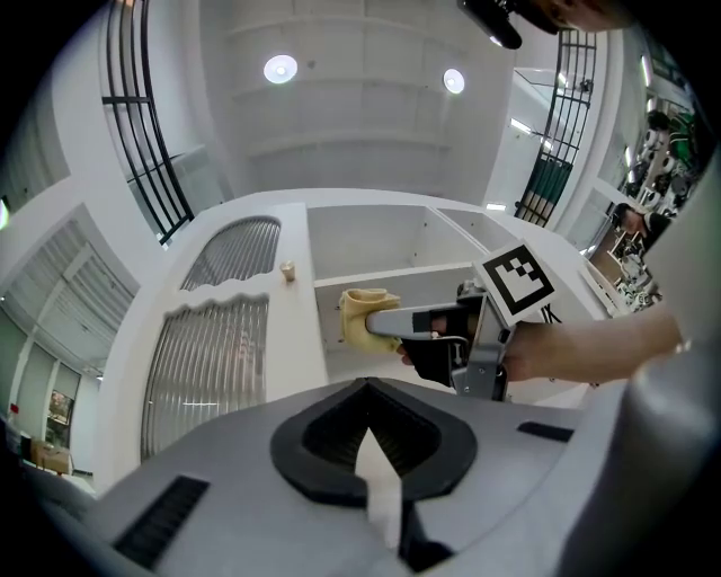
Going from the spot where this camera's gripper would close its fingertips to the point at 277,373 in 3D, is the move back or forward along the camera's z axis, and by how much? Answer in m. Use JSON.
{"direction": "forward", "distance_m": 0.031}

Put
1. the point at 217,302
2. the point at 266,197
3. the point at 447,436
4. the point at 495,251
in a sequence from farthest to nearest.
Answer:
the point at 266,197, the point at 217,302, the point at 495,251, the point at 447,436

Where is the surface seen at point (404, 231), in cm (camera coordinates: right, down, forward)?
(14.4, -21.1, 57.1)

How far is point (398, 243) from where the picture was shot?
0.600 metres

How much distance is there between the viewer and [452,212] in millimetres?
547

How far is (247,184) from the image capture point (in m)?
2.672

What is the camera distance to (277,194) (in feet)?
4.873

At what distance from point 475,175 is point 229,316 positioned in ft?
16.850

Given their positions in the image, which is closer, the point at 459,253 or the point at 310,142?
the point at 459,253

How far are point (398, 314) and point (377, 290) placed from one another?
4.9cm

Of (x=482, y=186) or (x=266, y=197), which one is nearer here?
(x=266, y=197)

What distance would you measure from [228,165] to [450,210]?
3466mm

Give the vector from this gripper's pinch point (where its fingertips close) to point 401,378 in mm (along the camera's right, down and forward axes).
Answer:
(84, 159, 276)

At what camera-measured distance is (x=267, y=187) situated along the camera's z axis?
114.29 inches

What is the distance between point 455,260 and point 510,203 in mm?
5668

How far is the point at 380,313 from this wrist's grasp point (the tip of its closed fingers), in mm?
77

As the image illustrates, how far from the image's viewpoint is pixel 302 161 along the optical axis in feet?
9.067

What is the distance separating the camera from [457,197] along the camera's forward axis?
3.824 metres

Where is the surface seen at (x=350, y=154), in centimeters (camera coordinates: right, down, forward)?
(-26.6, -275.6, 288.9)

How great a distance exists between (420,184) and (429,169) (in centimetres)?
41.4

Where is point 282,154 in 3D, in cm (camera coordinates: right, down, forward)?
(-156.4, -261.3, 255.4)

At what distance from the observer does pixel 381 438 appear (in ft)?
0.289

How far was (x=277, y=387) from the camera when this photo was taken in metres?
0.133

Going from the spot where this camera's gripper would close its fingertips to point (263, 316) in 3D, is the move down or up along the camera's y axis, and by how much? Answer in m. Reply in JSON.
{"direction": "up", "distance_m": 0.024}

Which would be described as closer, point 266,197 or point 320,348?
point 320,348

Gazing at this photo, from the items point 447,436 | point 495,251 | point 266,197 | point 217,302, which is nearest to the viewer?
point 447,436

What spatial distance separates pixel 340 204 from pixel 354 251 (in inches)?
6.46
